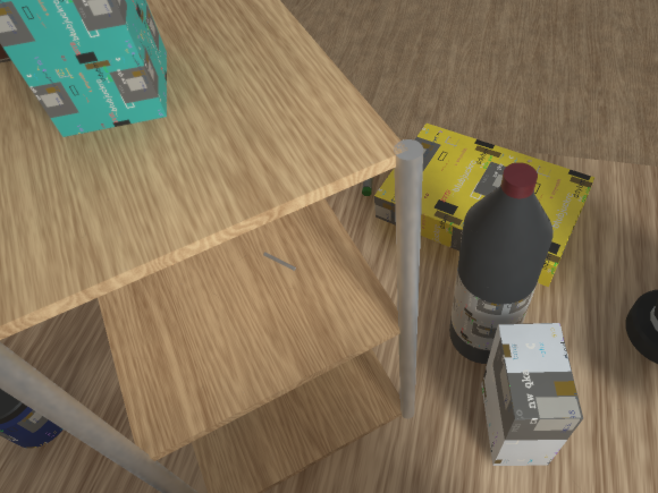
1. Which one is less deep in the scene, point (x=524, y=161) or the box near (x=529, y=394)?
The box near (x=529, y=394).
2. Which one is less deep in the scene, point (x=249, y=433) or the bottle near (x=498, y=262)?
The bottle near (x=498, y=262).
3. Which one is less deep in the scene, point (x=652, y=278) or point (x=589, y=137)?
Point (x=652, y=278).
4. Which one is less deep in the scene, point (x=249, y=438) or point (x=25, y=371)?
Point (x=25, y=371).
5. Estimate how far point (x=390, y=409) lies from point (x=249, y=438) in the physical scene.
Around 0.175 m.
